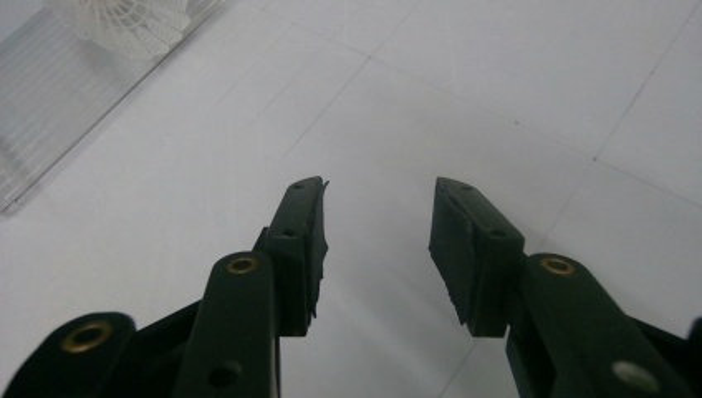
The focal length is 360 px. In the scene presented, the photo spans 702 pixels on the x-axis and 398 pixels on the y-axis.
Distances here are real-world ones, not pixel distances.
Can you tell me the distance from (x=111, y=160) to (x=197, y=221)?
0.078 metres

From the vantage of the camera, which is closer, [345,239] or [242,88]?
[345,239]

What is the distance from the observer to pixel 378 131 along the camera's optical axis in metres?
0.177

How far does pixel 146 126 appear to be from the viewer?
21.4 centimetres

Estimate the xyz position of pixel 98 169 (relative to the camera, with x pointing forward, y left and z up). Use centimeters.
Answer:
(20.8, 14.7, 1.7)

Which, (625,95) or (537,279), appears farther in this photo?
(625,95)

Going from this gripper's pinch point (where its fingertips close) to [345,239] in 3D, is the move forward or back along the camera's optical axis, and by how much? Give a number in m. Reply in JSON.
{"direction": "forward", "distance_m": 0.047}

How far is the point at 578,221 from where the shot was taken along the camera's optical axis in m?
0.141

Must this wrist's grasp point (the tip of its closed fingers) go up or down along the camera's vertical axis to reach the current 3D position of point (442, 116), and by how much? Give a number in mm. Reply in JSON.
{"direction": "up", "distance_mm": 46}

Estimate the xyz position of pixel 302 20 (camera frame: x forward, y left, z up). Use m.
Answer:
(0.222, 0.030, 0.110)

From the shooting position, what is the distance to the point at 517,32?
183 mm

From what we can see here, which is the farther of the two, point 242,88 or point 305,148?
point 242,88

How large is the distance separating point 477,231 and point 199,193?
15.2 cm

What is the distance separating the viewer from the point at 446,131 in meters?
0.169

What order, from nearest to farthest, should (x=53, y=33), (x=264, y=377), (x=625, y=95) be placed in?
(x=264, y=377) → (x=625, y=95) → (x=53, y=33)

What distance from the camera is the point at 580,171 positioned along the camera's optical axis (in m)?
0.148

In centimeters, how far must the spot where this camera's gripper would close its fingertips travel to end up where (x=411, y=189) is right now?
5.4

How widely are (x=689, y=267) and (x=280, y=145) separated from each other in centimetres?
17.6

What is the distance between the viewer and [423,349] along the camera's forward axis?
0.135 meters

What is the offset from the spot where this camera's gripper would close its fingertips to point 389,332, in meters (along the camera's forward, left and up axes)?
(0.028, -0.007, -0.045)

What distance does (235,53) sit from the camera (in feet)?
0.731

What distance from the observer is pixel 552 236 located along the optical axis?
141 mm

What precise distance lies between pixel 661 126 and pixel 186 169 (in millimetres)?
223

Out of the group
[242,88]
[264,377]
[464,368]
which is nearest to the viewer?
[264,377]

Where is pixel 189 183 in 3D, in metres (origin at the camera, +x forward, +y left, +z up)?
(0.190, 0.085, 0.008)

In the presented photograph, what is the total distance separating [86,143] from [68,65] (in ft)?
0.260
